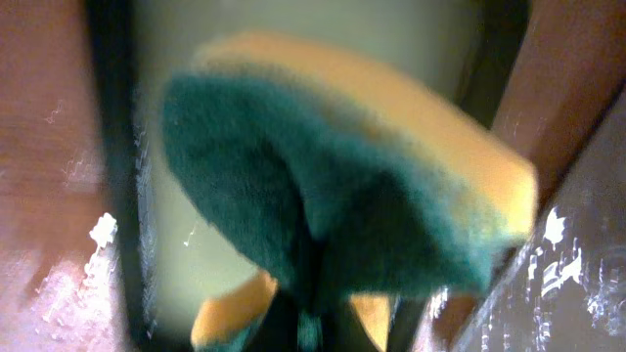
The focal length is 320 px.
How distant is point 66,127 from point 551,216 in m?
0.317

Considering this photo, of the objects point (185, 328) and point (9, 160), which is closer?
point (9, 160)

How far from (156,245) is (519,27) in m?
0.258

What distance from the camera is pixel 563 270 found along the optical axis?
0.725ft

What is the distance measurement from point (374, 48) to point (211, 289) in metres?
0.195

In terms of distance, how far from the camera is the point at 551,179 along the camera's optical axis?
19.8 centimetres

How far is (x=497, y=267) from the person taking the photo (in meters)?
0.221

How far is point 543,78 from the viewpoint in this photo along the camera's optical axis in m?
0.178

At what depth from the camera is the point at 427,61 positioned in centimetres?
17.0

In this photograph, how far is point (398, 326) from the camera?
22.9 cm

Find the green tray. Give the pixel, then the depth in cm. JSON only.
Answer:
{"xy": [196, 243], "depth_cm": 21.8}

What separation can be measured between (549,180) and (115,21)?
0.884ft

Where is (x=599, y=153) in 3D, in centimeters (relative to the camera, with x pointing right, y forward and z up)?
(17.3, 19.1, 1.4)

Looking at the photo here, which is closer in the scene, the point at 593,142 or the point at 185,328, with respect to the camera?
the point at 593,142

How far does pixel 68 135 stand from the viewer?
199mm

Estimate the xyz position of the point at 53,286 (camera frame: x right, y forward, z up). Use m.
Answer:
(-0.201, 0.241, -0.084)

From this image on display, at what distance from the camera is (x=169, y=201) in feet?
0.678

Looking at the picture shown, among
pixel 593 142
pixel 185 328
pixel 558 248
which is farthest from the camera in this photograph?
pixel 185 328
